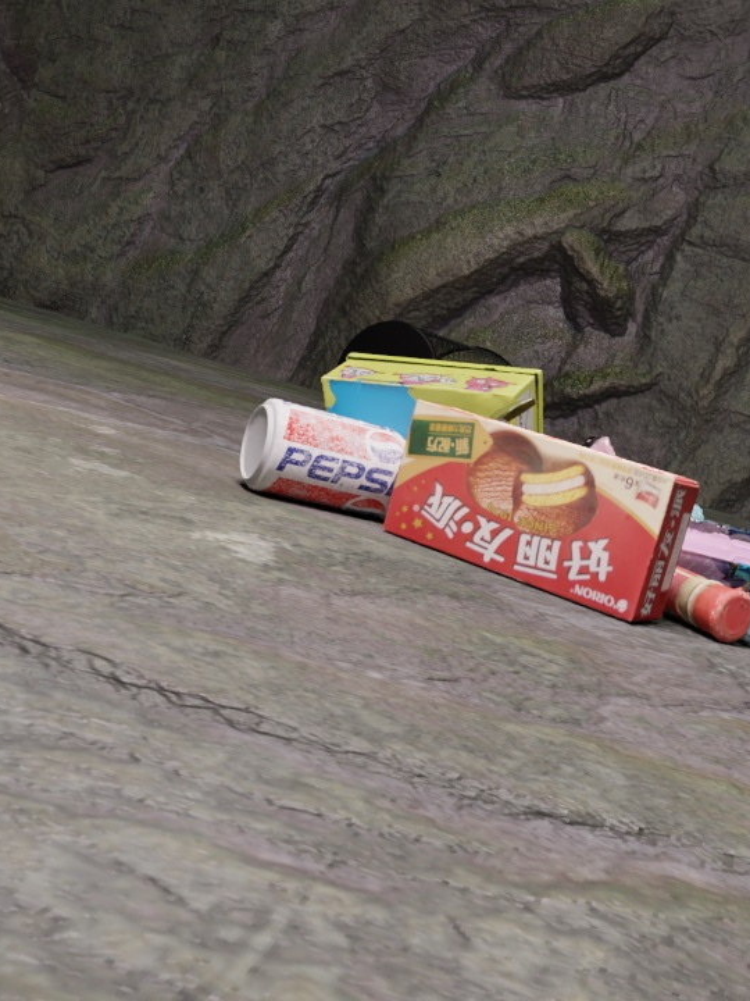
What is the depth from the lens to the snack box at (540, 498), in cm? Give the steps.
Edge pixels: (397, 470), (678, 556)
Actual span across the view ≈ 23.1 cm
Span in the image = √((678 - 397)² + (556 - 470)²) = 294 px
Focal length ≈ 1270 px
Depth = focal length × actual span / span in the image = 1270 × 23.1 / 294 = 99.8 cm
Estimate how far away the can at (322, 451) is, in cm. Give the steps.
Edge pixels: (242, 439), (395, 478)
Actual span across the view ≈ 13.4 cm
Span in the image = √((395 - 242)² + (478 - 439)²) = 158 px
Depth = focal length × actual span / span in the image = 1270 × 13.4 / 158 = 107.7 cm
